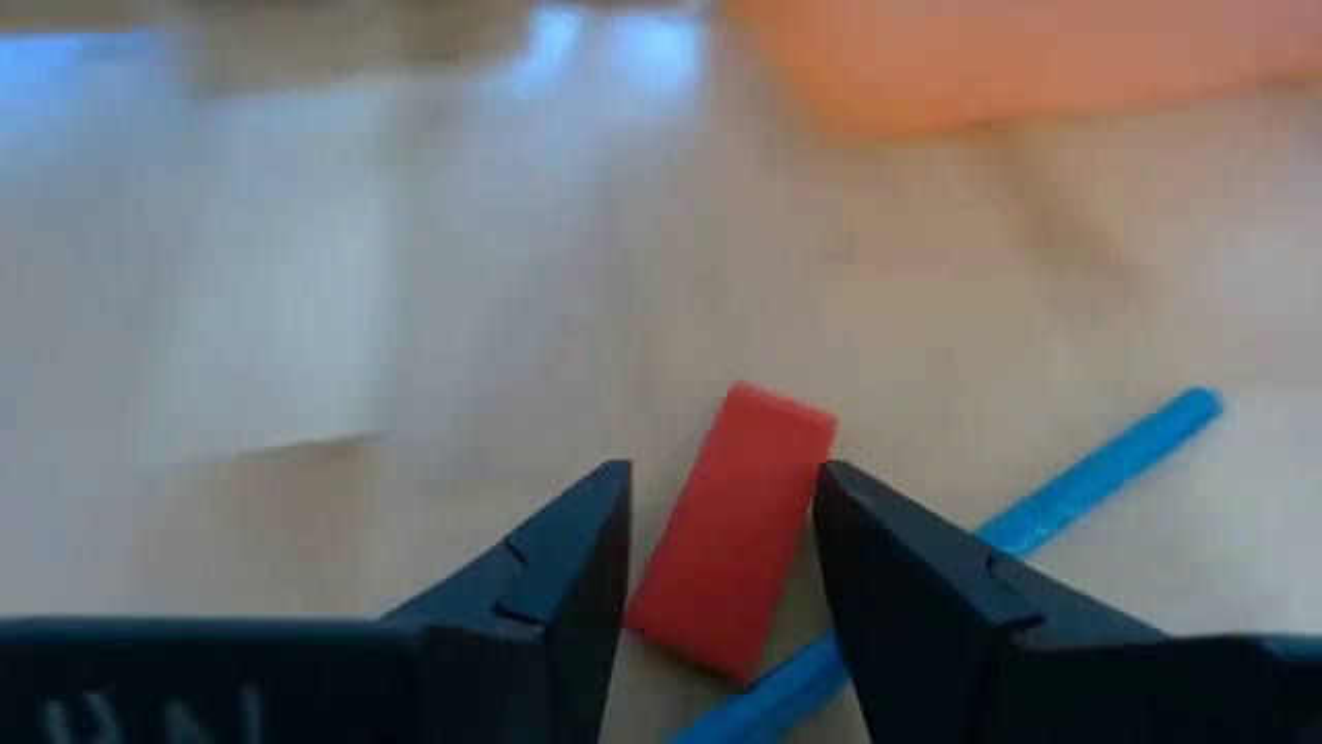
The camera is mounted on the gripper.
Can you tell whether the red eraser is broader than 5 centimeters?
nope
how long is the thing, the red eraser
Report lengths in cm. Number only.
4.3
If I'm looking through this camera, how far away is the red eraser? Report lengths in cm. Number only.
9.6
